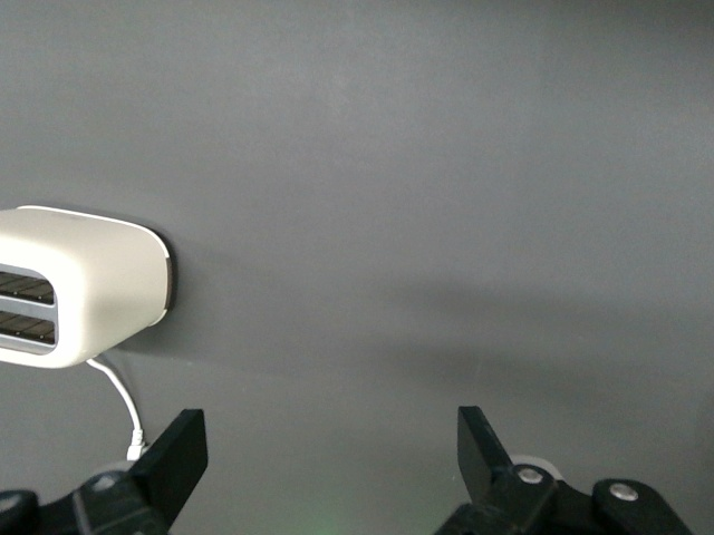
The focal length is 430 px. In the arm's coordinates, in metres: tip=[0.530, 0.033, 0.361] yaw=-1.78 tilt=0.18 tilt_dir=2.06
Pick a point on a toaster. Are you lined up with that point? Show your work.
Toaster: pixel (77, 285)
Going straight down, the gripper lands at: (393, 262)
Gap right in the image ≈ -0.281 m
Gap up in the image ≈ 0.006 m (as if seen from straight overhead; perspective puts the point's pixel below the landing spot)
Image right, in the arm's axes = (cos(yaw), sin(yaw)) = (cos(-1.78), sin(-1.78)) = (-0.208, -0.978)
Image up, in the arm's axes = (-sin(yaw), cos(yaw)) = (0.978, -0.208)
Move = gap right * image right + gap up * image up = -0.281 * (-0.208, -0.978) + 0.006 * (0.978, -0.208) = (0.064, 0.274) m
Goal = tip + move = (0.530, 0.033) + (0.064, 0.274) = (0.594, 0.307) m
Distance to move = sqrt(0.064^2 + 0.274^2) = 0.281 m
Lined up (within 0.02 m)? 0.281 >= 0.02, so no
